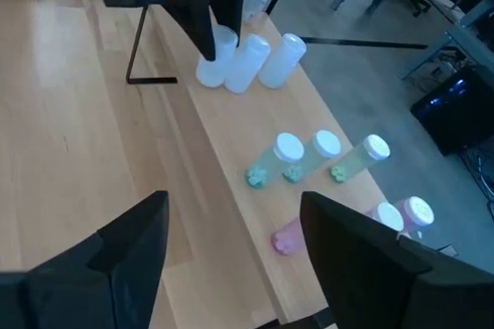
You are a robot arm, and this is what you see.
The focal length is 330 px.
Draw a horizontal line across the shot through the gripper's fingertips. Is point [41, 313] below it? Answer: Yes
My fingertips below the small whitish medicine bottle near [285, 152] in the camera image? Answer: Yes
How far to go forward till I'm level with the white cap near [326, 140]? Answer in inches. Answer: Approx. 7.4 inches
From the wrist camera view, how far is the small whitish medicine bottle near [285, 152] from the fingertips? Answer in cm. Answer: Approx. 17.2 centimeters
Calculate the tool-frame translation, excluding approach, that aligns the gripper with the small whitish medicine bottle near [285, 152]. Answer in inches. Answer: Right 2.3 inches, then down 1.6 inches
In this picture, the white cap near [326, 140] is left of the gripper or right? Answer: Right
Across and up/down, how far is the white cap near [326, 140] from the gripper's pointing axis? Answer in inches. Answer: Right 4.0 inches, then down 1.6 inches
